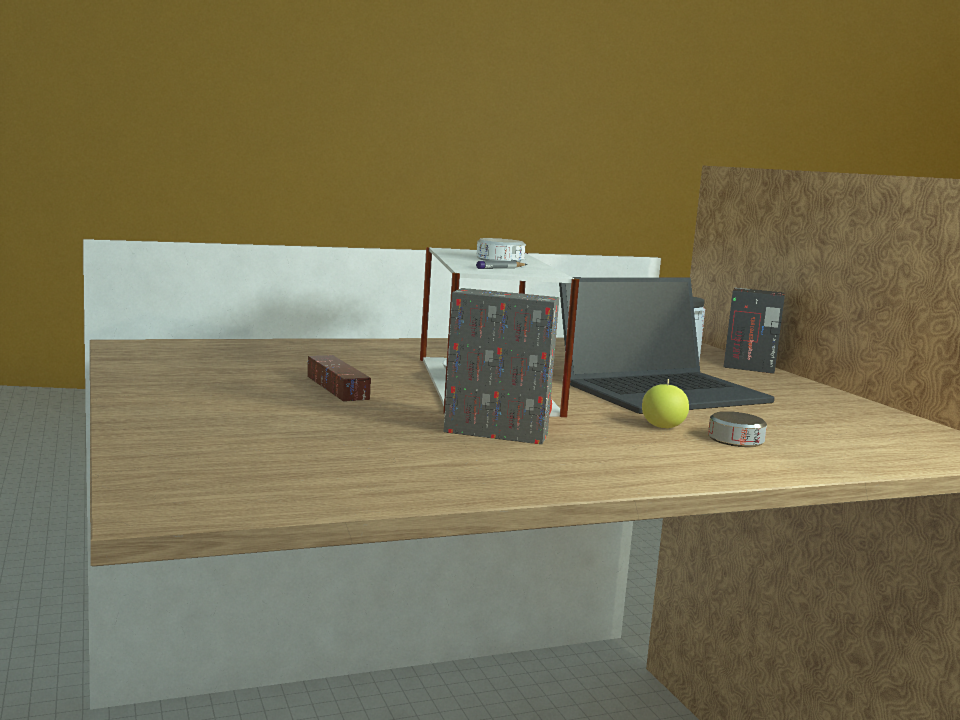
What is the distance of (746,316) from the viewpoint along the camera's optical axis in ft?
6.63

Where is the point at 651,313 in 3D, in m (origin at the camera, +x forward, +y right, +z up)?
(1.887, 0.333, 0.090)

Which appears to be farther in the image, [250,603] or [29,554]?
[29,554]

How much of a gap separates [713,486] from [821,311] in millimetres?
838

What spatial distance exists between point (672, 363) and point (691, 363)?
0.158 feet

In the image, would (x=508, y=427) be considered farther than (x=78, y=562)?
No

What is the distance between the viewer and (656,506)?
1.21 metres

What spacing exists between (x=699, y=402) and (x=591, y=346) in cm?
24.1

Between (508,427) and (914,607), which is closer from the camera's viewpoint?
(508,427)

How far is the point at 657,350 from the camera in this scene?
1884 mm

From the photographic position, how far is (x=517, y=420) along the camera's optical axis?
1396 millimetres

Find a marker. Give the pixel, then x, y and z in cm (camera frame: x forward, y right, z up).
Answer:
(498,264), at (157.8, 3.0, 15.5)

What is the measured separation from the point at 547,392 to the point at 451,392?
139 millimetres

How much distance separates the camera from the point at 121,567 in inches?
86.50

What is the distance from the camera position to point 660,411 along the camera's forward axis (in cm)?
150.0

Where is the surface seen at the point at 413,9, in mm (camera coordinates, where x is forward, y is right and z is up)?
(4800, -329, 1733)

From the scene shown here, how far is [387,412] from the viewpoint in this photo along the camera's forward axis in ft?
4.96

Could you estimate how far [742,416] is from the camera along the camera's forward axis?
1497 mm

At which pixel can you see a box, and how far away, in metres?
(339,378), 1.568 metres
